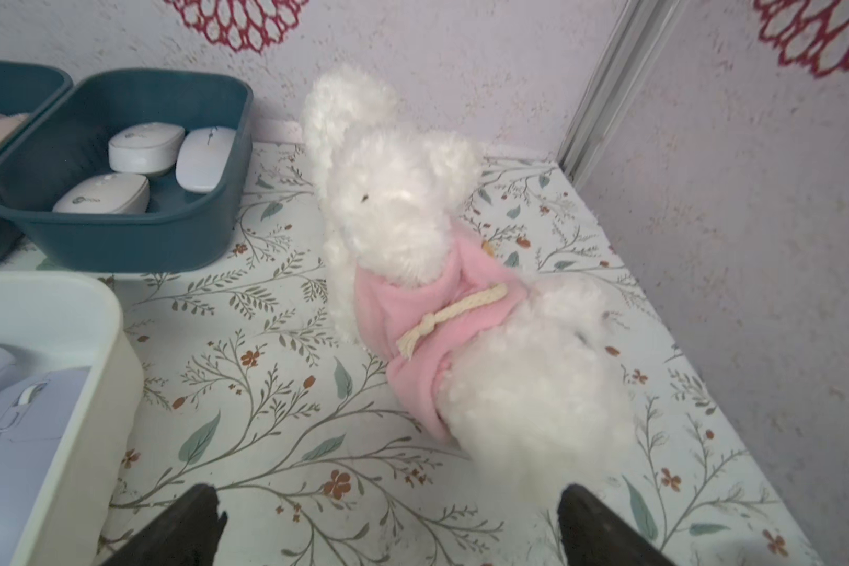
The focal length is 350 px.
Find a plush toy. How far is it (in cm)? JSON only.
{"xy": [500, 369], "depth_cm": 15.2}
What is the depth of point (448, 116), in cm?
50.7
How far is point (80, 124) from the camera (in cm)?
33.9
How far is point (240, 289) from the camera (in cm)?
29.8
